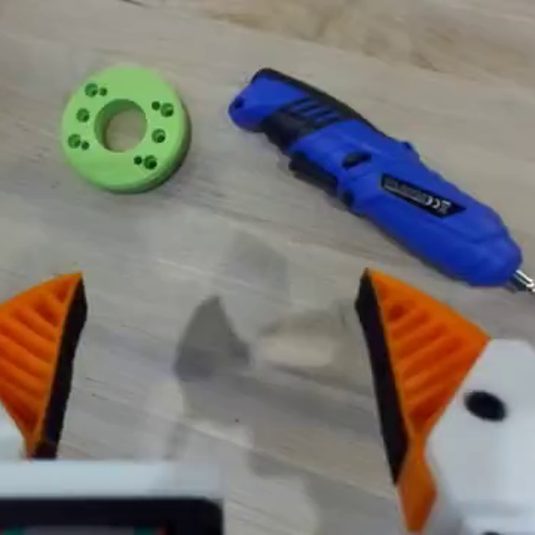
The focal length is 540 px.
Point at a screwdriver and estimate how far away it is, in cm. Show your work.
Pixel: (364, 165)
Opposite edges: (246, 89), (530, 276)
Apparent size = sqrt((530 - 246)**2 + (276 - 89)**2) = 340 px
True size ~ 22.0 cm
Depth = focal length * true size / apparent size = 540 * 22.0 / 340 = 34.9 cm
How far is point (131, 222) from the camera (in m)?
0.391
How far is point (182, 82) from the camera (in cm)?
39.6
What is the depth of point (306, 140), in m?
0.342
